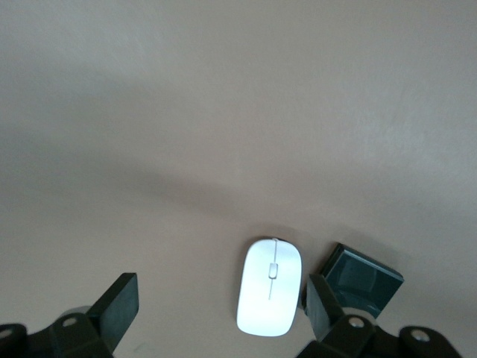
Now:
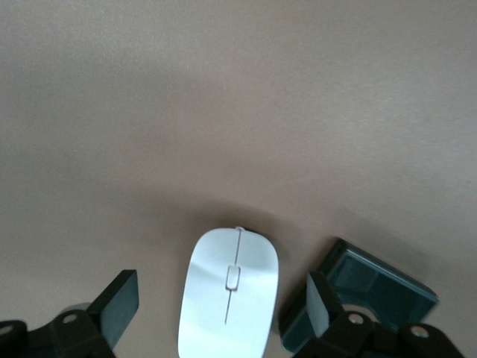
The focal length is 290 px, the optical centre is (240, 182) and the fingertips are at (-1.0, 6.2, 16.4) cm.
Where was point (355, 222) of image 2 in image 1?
[349, 232]
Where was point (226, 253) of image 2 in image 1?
[269, 255]
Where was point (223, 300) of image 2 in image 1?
[267, 285]
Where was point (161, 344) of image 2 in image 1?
[222, 318]
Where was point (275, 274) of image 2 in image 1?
[299, 267]
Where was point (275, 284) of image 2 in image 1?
[300, 274]
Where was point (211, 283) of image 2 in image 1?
[259, 274]
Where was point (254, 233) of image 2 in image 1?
[285, 241]
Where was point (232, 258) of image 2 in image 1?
[272, 258]
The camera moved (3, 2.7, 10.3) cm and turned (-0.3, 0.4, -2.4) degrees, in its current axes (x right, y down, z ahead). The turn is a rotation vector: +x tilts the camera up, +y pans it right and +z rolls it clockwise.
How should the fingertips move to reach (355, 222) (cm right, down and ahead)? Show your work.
Same point in image 1: (349, 232)
Lens distortion: small
Without the rotation = (349, 232) rotated by (0.3, -0.4, 2.4) degrees = (344, 235)
Shift in y = 235 - 222 = 13 px
Pixels from centre = 235 - 182 = 53 px
Depth = (focal length · move down - pixels from centre · move ahead) / shift = (290 · 2.7 - 53 · 10.3) / 13 = (783 - 545.9) / 13 = 237.1 / 13 = 18.2 cm
Right of the camera = (x - centre x) · depth / focal length = (355 - 240) · 18.2 / 290 = 7.2 cm
Down from the camera = (y - centre y) · depth / focal length = (222 - 182) · 18.2 / 290 = 2.5 cm
Offset = (right, down, depth) - fingertips = (7.2, 2.5, 18.2) - (-1.0, 6.2, 16.4) = (8.2, -3.7, 1.8) cm
Between the fingers? no
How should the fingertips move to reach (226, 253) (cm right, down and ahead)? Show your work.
Same point in image 1: (269, 255)
Lens distortion: small
Without the rotation = (269, 255) rotated by (0.3, -0.4, 2.4) degrees = (264, 254)
Shift in x = 264 - 226 = 38 px
Pixels from centre = 264 - 240 = 24 px
Depth = (focal length · move right - pixels from centre · move ahead) / shift = (290 · 3 - 24 · 10.3) / 38 = (870 - 247.2) / 38 = 622.8 / 38 = 16.4 cm
Right of the camera = (x - centre x) · depth / focal length = (226 - 240) · 16.4 / 290 = -0.8 cm
Down from the camera = (y - centre y) · depth / focal length = (253 - 182) · 16.4 / 290 = 4.0 cm
Offset = (right, down, depth) - fingertips = (-0.8, 4.0, 16.4) - (-1.0, 6.2, 16.4) = (0.2, -2.2, 0.0) cm
Between the fingers? no
